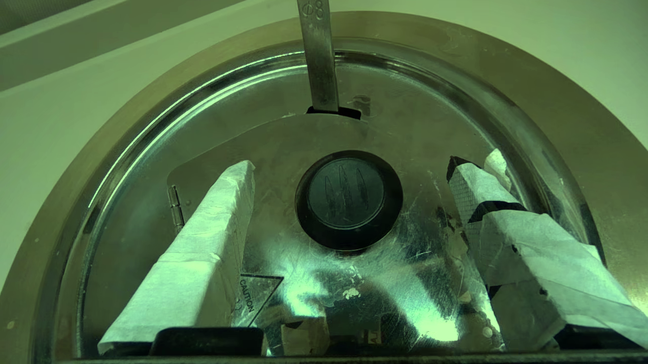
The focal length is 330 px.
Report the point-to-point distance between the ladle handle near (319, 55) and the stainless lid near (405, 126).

Approximately 5.6 cm.

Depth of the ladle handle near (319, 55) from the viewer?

Approximately 16.4 cm.

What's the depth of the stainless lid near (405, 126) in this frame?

Approximately 16.6 cm.

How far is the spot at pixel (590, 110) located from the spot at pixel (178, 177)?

Approximately 20.7 cm.

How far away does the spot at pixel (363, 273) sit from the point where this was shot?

Approximately 13.5 cm.

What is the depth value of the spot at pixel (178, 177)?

Approximately 18.2 cm.

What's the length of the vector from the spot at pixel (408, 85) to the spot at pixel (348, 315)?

Approximately 12.2 cm.

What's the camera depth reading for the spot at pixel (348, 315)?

Approximately 11.6 cm.

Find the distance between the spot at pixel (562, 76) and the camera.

Approximately 15.5 cm.

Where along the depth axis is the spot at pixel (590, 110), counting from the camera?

Approximately 14.4 cm.

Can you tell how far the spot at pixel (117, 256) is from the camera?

Approximately 17.0 cm.

